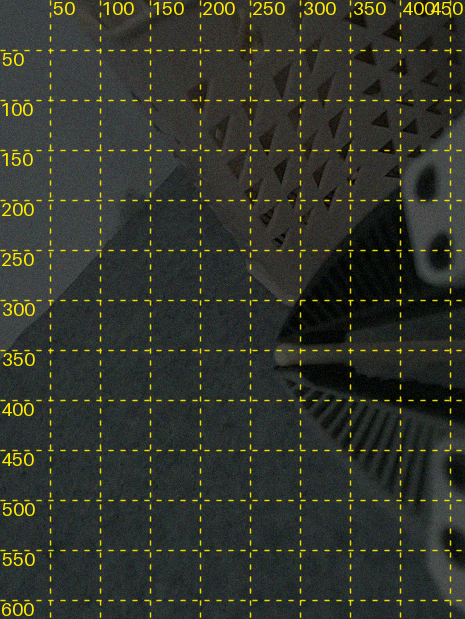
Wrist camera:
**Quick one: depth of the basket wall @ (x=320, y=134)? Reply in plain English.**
From where the picture was taken, the basket wall @ (x=320, y=134) is about 0.194 m away.

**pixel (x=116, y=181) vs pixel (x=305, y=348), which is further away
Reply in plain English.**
Between pixel (x=116, y=181) and pixel (x=305, y=348), the one lying at greater depth is pixel (x=116, y=181).

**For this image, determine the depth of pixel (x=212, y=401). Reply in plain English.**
In camera coordinates, pixel (x=212, y=401) has a depth of 0.244 m.

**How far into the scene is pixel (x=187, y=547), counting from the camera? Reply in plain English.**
Pixel (x=187, y=547) appears at a camera distance of 0.202 m.

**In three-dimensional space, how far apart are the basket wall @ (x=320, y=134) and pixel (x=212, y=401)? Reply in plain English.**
As the crow flies, the basket wall @ (x=320, y=134) to pixel (x=212, y=401) is 0.146 m.

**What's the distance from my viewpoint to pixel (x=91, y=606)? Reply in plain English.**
Pixel (x=91, y=606) is at a depth of 0.208 m.

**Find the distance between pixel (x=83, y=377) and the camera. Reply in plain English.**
From the viewpoint of this photo, pixel (x=83, y=377) is 0.314 m away.

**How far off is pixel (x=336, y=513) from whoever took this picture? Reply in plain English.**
Seen from the camera, pixel (x=336, y=513) lies at a depth of 0.180 m.

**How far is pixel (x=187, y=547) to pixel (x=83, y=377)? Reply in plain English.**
distance from pixel (x=187, y=547) to pixel (x=83, y=377) is roughly 0.154 m

